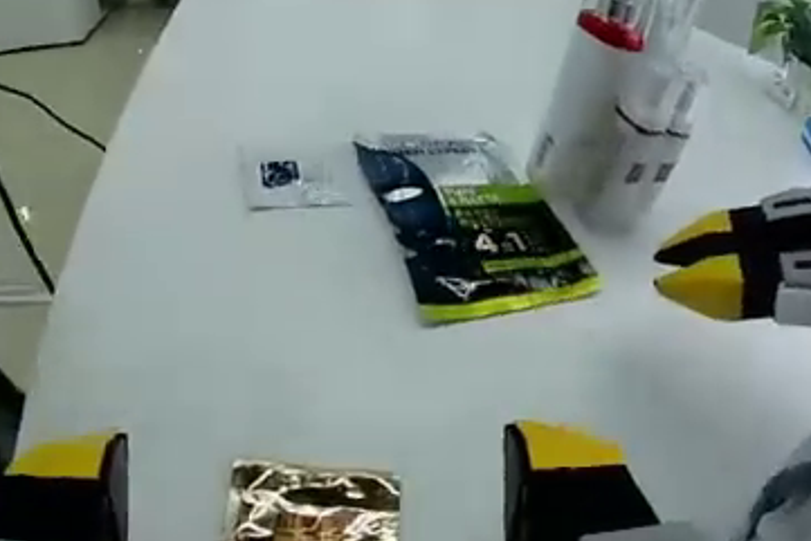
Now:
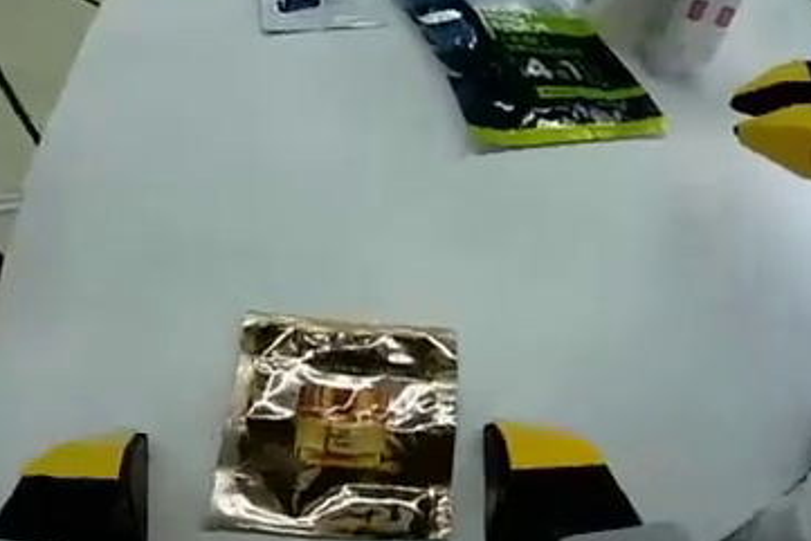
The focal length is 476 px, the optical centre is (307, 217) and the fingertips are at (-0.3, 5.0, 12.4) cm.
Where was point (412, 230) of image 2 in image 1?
[368, 394]
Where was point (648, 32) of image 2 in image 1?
[590, 193]
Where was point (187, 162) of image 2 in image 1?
[185, 330]
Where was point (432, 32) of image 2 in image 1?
[394, 211]
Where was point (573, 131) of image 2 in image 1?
[514, 300]
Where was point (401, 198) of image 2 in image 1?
[360, 368]
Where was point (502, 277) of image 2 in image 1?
[440, 431]
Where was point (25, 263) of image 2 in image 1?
[52, 401]
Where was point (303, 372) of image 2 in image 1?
[279, 503]
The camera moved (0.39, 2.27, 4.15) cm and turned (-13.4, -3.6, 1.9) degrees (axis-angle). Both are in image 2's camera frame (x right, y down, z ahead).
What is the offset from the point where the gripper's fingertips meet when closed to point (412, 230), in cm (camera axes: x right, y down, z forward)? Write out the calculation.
Same point in image 1: (368, 394)
Lens distortion: too large to triangulate
Depth by eye ≈ 15.0 cm
Right of the camera = (x − centre x) × depth ÷ focal length = (412 − 307) × 15.0 ÷ 476 = 3.3 cm
Down from the camera = (y − centre y) × depth ÷ focal length = (230 − 217) × 15.0 ÷ 476 = 0.4 cm
From the fingertips = (right, down, depth) − fingertips = (3.3, 0.4, 15.0) − (-0.3, 5.0, 12.4) = (3.6, -4.6, 2.6) cm
Would closing now pinch that exact spot? no
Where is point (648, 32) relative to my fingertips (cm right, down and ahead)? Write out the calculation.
Same point in image 1: (590, 193)
Lens distortion: too large to triangulate
Depth by eye ≈ 20.4 cm
Right of the camera ≈ 19.4 cm
Down from the camera ≈ -10.5 cm
From the fingertips = (right, down, depth) − fingertips = (19.4, -10.5, 20.4) − (-0.3, 5.0, 12.4) = (19.7, -15.5, 8.0) cm
Would closing now pinch that exact spot? no
